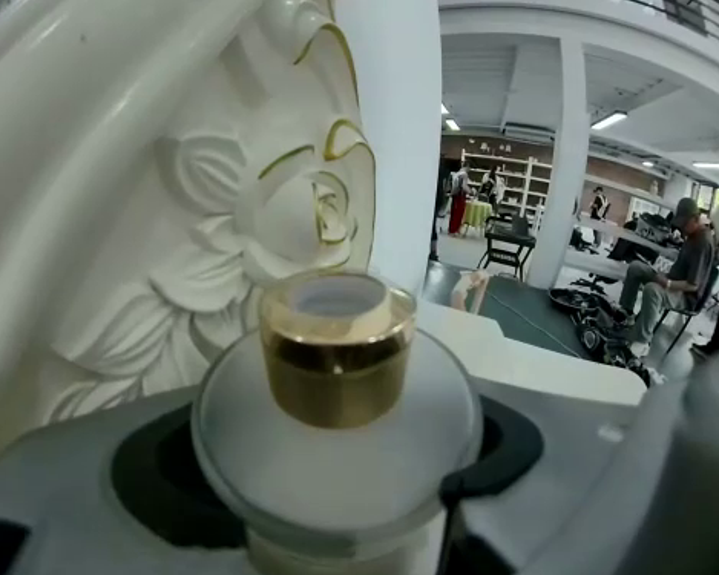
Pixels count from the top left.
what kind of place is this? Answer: a big indoor room with white pillars
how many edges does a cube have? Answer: 12
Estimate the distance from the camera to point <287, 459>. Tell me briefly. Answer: Looks like 0.065 m.
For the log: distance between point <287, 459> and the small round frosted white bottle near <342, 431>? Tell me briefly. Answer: Approximately 0.021 m.
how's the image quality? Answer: it's a bit soft and blurry, with wide-angle distortion bending the scene.
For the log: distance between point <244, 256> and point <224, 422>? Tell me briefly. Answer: About 0.067 m, straight-line.
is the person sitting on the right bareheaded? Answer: no, they're wearing a cap
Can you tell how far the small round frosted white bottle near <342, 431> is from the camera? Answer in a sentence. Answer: The small round frosted white bottle near <342, 431> sits about 0.076 m away.
